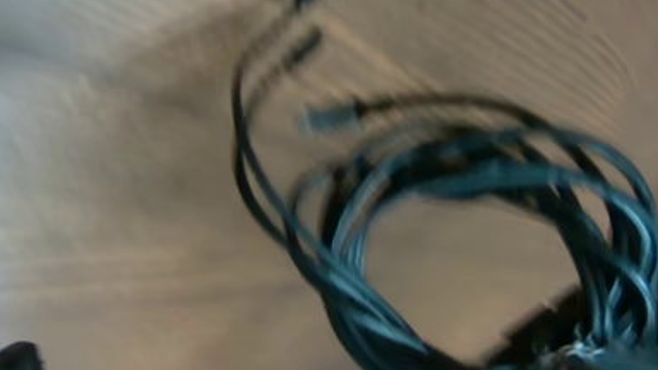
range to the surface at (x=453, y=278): 58 cm
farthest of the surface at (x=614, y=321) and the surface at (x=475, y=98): the surface at (x=475, y=98)
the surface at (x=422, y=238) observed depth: 51 cm
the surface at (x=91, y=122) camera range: 26 cm
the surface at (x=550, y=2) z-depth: 47 cm
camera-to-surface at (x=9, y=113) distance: 23 cm
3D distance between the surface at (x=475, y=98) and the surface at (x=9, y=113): 34 cm
